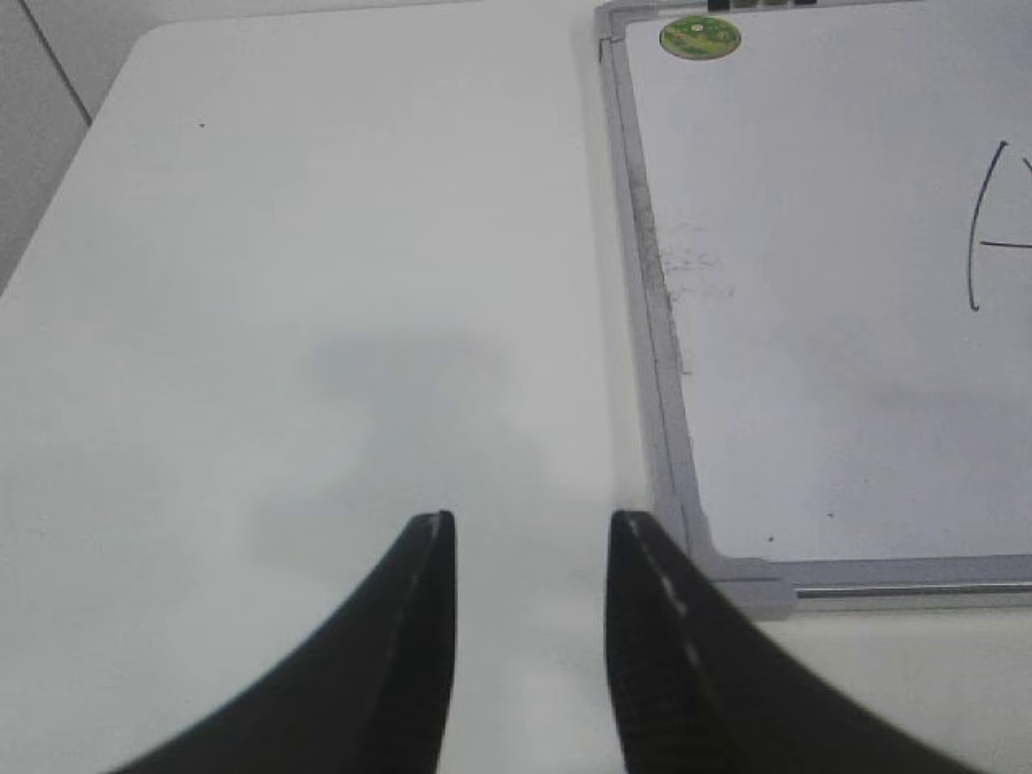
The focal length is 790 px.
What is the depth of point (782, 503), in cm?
33.5
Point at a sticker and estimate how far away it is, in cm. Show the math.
Position in the image: (703, 39)
Opposite edges: (660, 38), (740, 38)
Apparent size = 740 − 660 = 80 px
Real size ≈ 5.5 cm
Depth = focal length × real size ÷ apparent size = 790 × 5.5 ÷ 80 = 54.3 cm
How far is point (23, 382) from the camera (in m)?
0.42
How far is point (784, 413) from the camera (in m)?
0.36
